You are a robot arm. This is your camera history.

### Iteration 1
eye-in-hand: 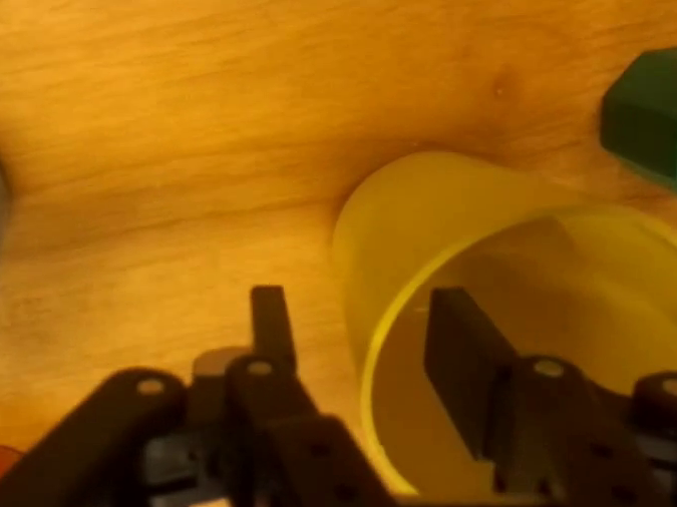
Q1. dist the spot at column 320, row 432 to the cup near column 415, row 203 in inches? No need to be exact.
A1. approx. 4 inches

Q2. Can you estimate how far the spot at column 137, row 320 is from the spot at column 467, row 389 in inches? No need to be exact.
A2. approx. 5 inches


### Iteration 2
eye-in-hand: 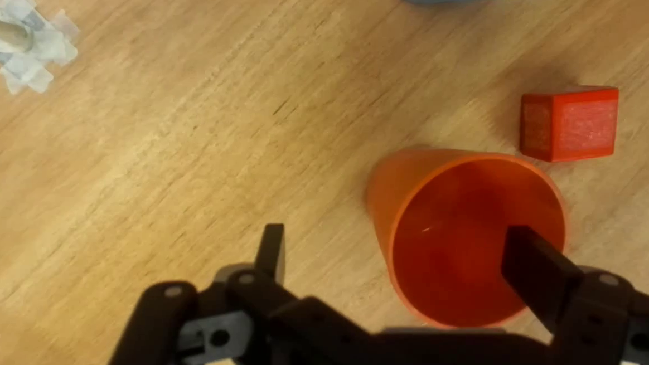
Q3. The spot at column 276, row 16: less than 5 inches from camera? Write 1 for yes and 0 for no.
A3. 0

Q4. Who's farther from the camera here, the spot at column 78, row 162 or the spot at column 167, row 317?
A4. the spot at column 78, row 162

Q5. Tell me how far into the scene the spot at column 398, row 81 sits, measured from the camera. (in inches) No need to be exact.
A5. approx. 9 inches

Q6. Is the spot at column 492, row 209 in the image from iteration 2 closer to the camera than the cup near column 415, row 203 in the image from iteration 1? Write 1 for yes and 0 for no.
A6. 0

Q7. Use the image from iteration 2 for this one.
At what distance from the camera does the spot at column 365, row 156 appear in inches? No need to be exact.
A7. approx. 9 inches

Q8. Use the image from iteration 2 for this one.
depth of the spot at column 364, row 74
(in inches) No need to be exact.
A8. approx. 9 inches

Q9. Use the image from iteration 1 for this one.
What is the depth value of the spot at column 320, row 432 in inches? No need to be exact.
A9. approx. 4 inches

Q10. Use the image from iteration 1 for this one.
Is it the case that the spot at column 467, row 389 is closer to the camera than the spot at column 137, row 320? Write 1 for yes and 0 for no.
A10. 1

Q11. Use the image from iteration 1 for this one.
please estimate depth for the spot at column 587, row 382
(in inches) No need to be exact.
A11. approx. 5 inches

